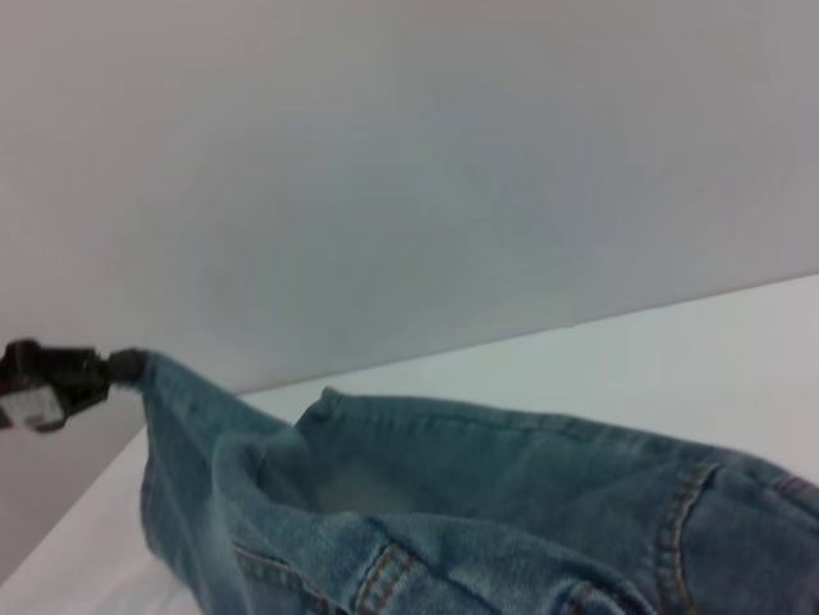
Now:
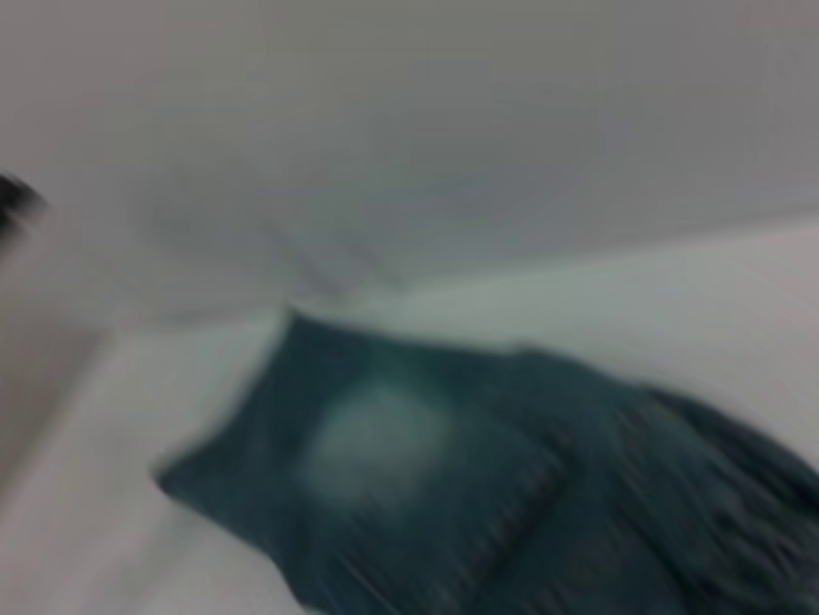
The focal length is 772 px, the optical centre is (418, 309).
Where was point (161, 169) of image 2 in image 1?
[243, 191]
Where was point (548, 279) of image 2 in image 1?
[621, 334]
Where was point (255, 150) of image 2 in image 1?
[337, 165]
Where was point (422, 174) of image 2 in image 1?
[501, 196]
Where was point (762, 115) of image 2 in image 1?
out of view
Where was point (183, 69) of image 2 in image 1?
[283, 66]
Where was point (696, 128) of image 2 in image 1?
[800, 136]
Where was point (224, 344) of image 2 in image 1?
[268, 410]
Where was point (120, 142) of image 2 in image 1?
[210, 157]
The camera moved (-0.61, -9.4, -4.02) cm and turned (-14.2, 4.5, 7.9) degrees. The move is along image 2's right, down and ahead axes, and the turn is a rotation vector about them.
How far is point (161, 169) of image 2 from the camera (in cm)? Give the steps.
In image 1: (243, 191)
Lens distortion: small
Without the rotation = (243, 191) rotated by (14.2, -4.5, -7.9) degrees = (133, 11)
Shift in y = 11 − 169 = -158 px
Pixels from centre = 11 − 309 = -298 px
Depth = (focal length × move down − pixels from centre × move ahead) ÷ shift = (772 × (-9.4) − (-298) × (-4.02)) ÷ (-158) = (-7256.8 − 1197.96) ÷ (-158) = -8454.76 ÷ (-158) = 53.5 cm
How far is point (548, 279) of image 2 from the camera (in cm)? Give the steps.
In image 1: (621, 334)
Lens distortion: small
Without the rotation = (621, 334) rotated by (14.2, -4.5, -7.9) degrees = (550, 117)
Shift in y = 117 − 279 = -162 px
Pixels from centre = 117 − 309 = -192 px
Depth = (focal length × move down − pixels from centre × move ahead) ÷ shift = (772 × (-9.4) − (-192) × (-4.02)) ÷ (-162) = (-7256.8 − 771.84) ÷ (-162) = -8028.64 ÷ (-162) = 49.6 cm
